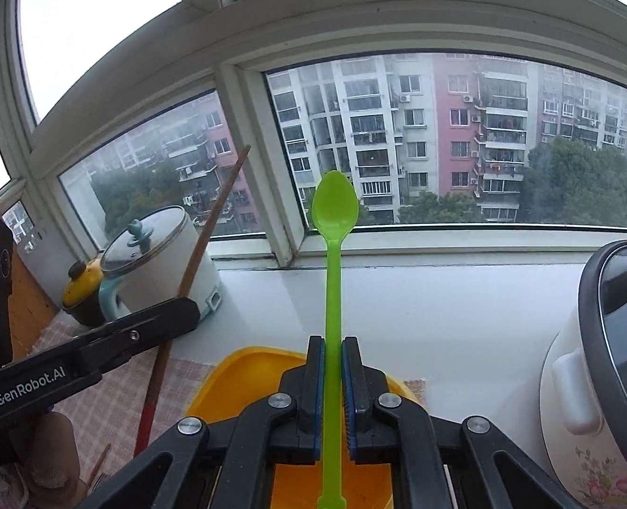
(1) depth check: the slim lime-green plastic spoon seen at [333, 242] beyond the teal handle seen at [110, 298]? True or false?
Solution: False
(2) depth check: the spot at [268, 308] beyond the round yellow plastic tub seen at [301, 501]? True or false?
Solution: True
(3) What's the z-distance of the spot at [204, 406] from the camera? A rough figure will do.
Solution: ~0.17 m
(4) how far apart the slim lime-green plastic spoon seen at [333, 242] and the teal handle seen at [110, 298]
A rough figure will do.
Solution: ~0.35 m
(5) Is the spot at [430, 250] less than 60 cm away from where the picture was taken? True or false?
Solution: True
